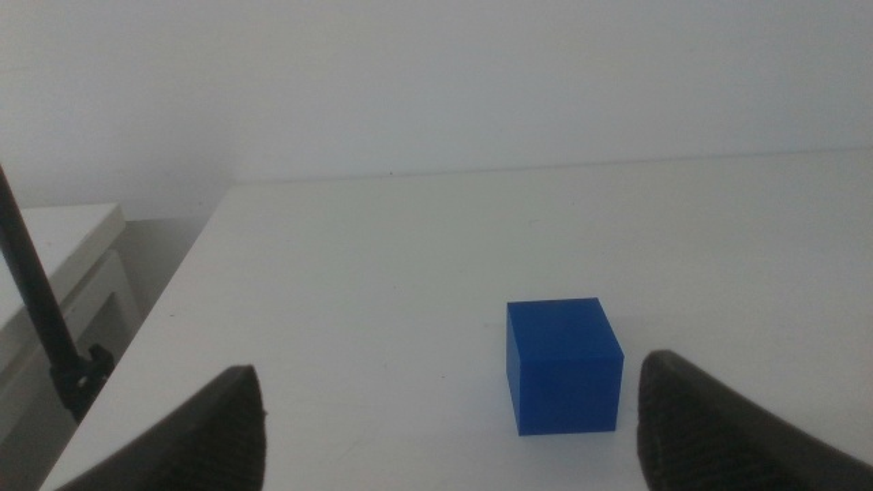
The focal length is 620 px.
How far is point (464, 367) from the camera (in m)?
0.372
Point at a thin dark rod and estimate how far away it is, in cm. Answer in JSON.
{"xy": [33, 295], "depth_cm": 40.1}
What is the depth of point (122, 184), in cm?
62.6
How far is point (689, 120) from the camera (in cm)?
61.2
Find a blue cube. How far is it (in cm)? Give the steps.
Position in the image: (562, 364)
Endpoints: (562, 300), (569, 432)
Size in the image = √((569 − 562)² + (432 − 300)²) = 132 px
Actual size ≈ 6.8 cm
Distance from the camera = focal length × actual size / size in the image = 620 × 6.8 / 132 = 31.9 cm
